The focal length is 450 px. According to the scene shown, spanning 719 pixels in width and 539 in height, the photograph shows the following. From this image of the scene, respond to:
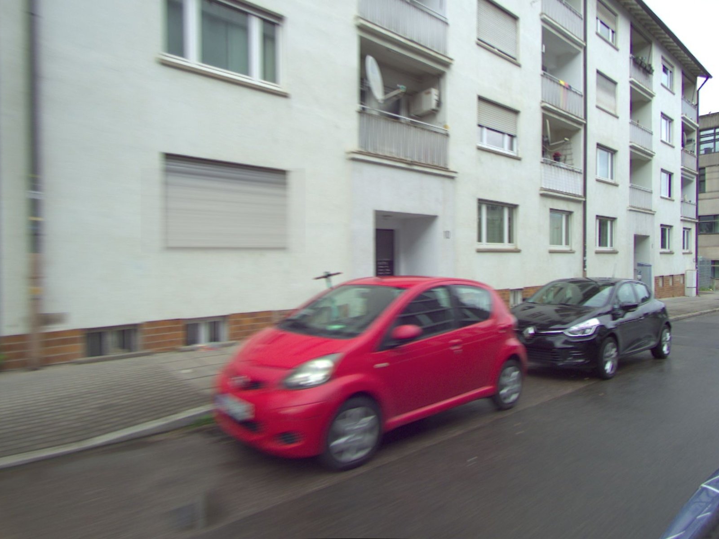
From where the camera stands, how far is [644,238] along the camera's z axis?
852 inches

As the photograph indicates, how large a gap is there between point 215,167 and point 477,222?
7.40 metres

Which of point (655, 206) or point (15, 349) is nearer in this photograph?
point (15, 349)

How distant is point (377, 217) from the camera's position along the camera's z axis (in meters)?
11.3

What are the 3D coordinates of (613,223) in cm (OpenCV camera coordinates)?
(1056, -183, 1858)

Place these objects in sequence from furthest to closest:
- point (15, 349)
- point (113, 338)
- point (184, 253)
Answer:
point (184, 253)
point (113, 338)
point (15, 349)

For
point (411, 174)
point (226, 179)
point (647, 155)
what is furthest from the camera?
point (647, 155)

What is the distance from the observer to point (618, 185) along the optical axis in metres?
18.6

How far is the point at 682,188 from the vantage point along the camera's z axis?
24.4 metres

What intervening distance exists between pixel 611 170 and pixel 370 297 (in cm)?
1713

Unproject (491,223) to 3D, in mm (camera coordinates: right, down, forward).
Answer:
(3966, -1344, 13352)

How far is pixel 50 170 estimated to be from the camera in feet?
19.5

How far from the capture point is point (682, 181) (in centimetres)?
2436

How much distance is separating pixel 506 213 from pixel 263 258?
8.26m

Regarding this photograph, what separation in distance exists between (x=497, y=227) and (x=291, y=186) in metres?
7.52

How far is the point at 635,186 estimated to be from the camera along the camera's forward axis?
64.8 ft

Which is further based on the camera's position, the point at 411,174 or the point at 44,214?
the point at 411,174

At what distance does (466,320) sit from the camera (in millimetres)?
4638

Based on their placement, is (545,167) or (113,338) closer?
(113,338)

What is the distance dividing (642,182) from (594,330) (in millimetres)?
19377

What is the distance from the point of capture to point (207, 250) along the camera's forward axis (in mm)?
7337

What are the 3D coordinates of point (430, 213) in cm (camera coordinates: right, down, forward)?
(174, -133, 1090)

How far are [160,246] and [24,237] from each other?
5.55ft
